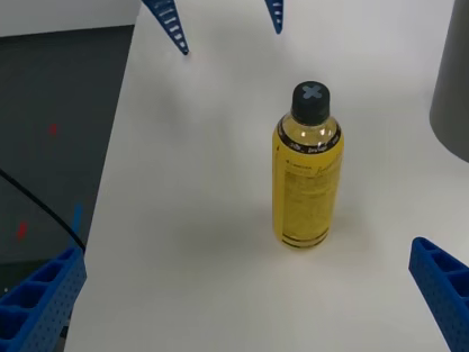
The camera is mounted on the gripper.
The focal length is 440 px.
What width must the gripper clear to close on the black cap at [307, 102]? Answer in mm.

27 millimetres.

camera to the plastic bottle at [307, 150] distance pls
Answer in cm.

34.2 centimetres.

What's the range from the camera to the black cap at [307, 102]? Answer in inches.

12.6 inches.

